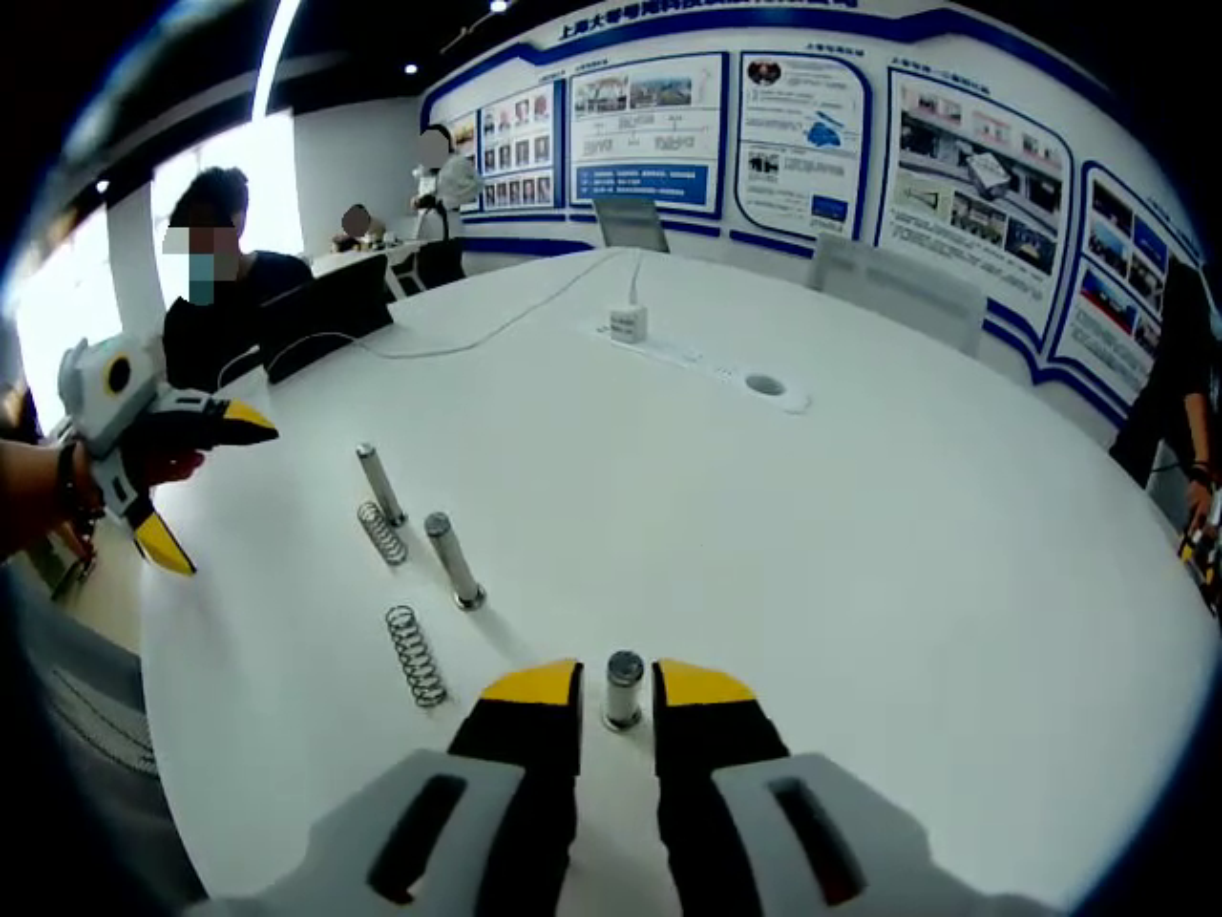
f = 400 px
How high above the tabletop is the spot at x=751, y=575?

0.0 cm.

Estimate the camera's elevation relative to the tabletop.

17.4 cm.

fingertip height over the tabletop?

4.6 cm.

